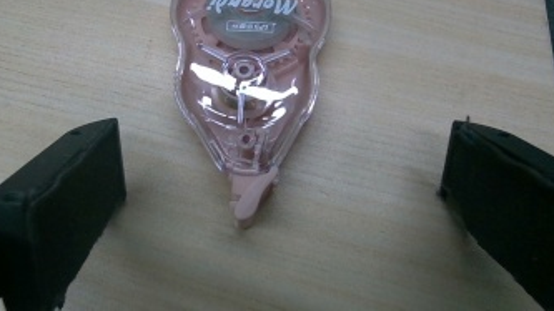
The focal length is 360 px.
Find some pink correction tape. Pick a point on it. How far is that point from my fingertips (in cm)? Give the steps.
Where the fingertips would meet: at (279, 132), depth: about 11.2 cm
Pink correction tape: at (250, 7), depth: about 11.5 cm
Forward = object depth - fingertip depth = 11.5 - 11.2 = 0.3 cm
Right of the fingertips: about -0.9 cm
Down from the fingertips: about -3.9 cm
Distance = sqrt(forward^2 + right^2 + down^2) = sqrt(0.3^2 + (-0.9)^2 + (-3.9)^2) = 4.0 cm
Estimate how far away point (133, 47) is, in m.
0.124
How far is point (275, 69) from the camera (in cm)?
10.6
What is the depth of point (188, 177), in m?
0.103
